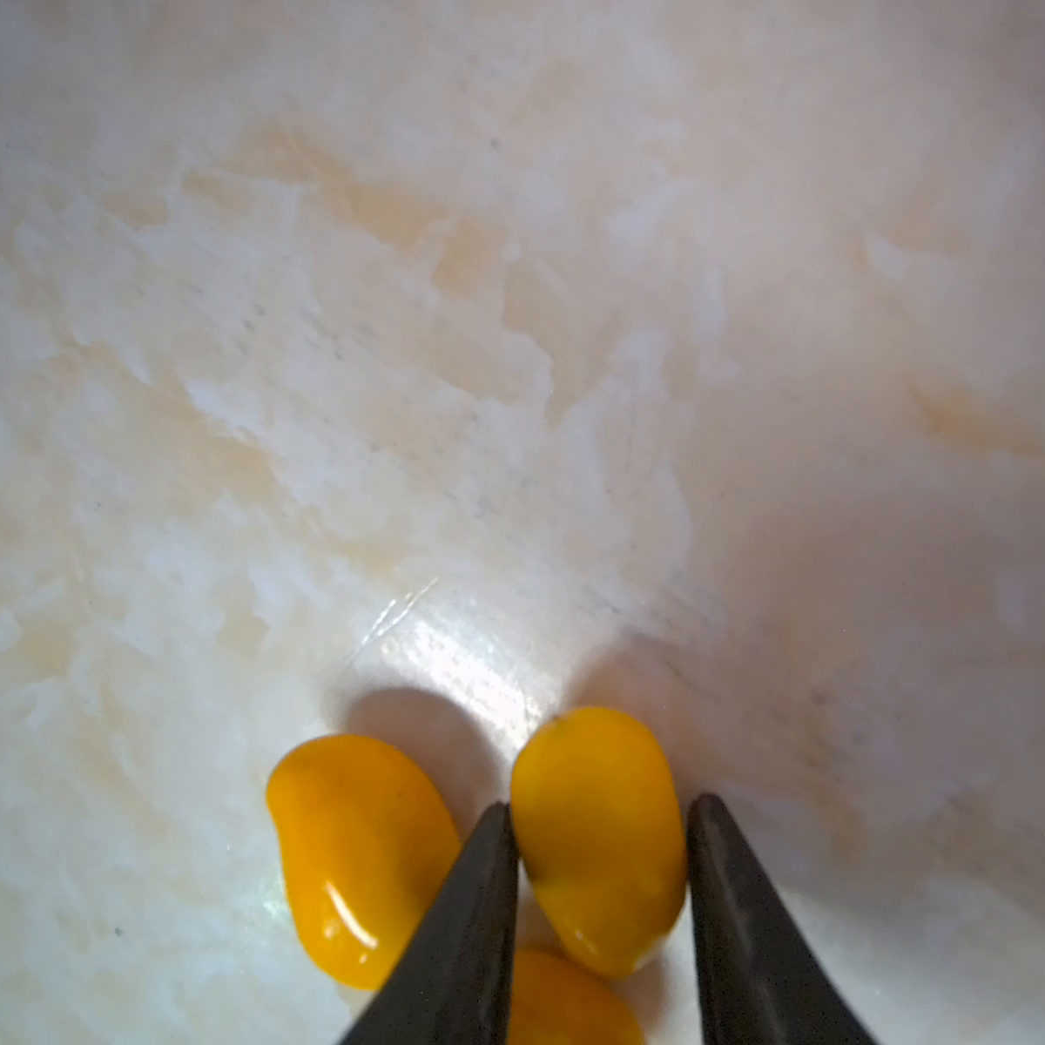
Question: After rotating the image 180 degrees, would the yellow-orange tomato located at (597,811) be shown lower than the small yellow tomato located at (568,1010)?
Answer: yes

Question: Reading the picture as a north-up map, is the yellow-orange tomato located at (597,811) further south than the small yellow tomato located at (568,1010)?
Answer: no

